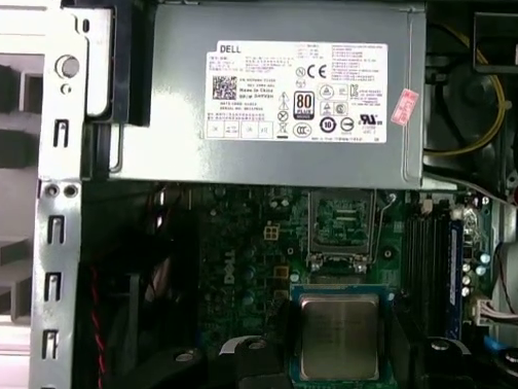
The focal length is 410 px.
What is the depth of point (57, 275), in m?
0.158
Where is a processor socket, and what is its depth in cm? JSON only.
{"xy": [341, 222], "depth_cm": 31.4}
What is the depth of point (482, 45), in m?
0.180
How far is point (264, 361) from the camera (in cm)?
10.0
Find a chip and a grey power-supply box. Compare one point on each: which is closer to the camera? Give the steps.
Chip: pixel (339, 334), depth ≈ 15.2 cm
Grey power-supply box: pixel (265, 108), depth ≈ 17.4 cm
Comparison: 15.2 < 17.4
Closer: chip
